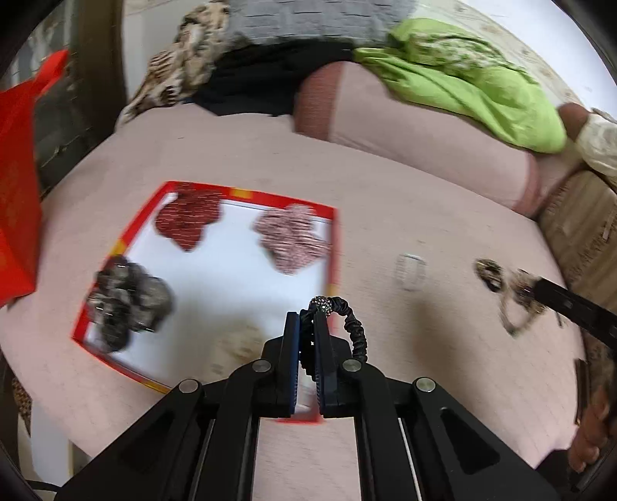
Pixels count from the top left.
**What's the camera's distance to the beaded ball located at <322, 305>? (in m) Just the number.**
0.128

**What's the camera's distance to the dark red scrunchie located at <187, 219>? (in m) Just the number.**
0.252

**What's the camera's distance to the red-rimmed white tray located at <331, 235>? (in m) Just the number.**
0.303

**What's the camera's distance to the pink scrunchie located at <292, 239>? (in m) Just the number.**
0.263

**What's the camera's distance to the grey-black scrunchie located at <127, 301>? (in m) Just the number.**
0.167

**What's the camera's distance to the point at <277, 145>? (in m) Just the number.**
0.467

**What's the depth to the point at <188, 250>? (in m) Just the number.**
0.257

